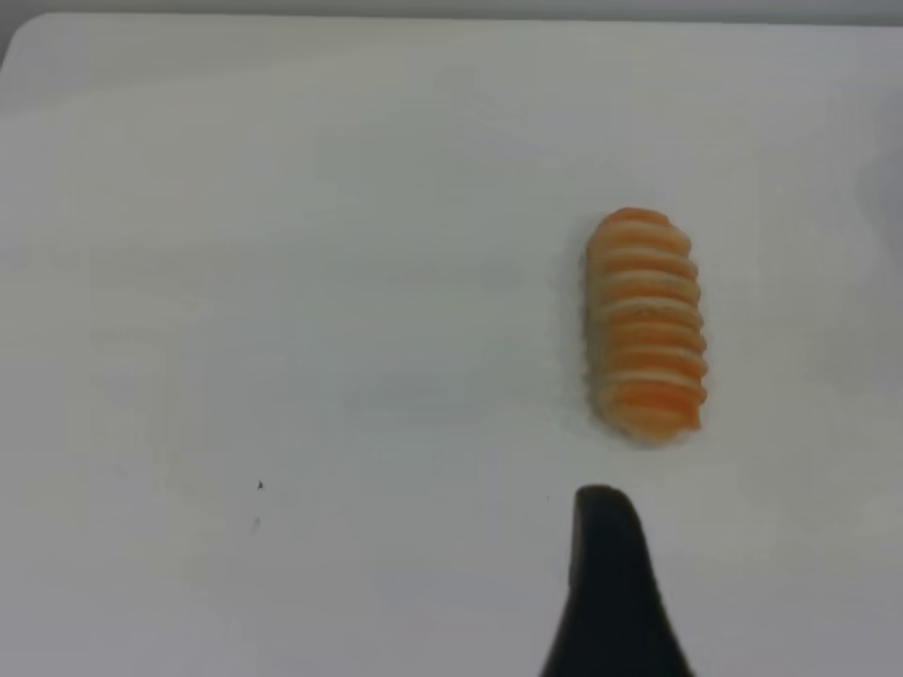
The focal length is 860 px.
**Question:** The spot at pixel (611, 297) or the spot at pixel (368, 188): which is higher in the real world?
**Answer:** The spot at pixel (611, 297)

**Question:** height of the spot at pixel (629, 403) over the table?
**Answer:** 1.4 inches

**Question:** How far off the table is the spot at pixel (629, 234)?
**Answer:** 1.4 inches

